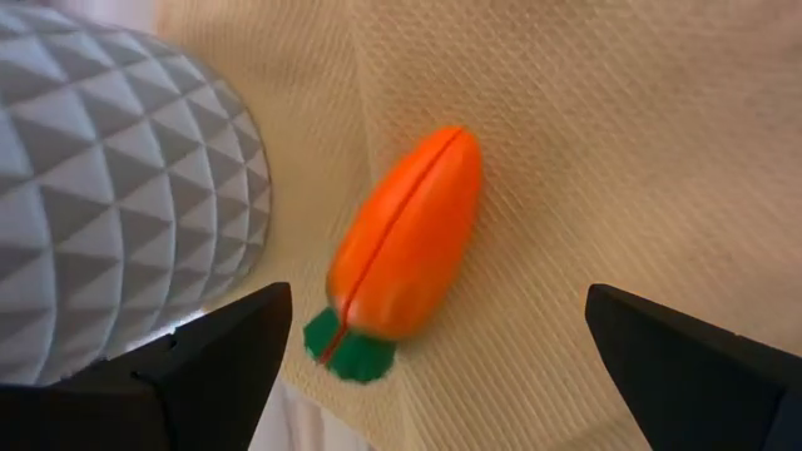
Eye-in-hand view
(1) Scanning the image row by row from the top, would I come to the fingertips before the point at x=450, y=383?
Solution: Yes.
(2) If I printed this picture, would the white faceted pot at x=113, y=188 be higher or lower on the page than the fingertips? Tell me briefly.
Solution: The white faceted pot at x=113, y=188 is higher in the picture.
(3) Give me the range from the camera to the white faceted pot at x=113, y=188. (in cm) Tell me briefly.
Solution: It's roughly 11 cm from the lens.
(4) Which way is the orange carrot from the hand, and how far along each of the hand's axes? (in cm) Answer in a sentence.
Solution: 1 cm to the left, 0 cm up and 3 cm forward to get there.
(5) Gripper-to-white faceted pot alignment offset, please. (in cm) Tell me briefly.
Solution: 9 cm to the left and 3 cm up, roughly.
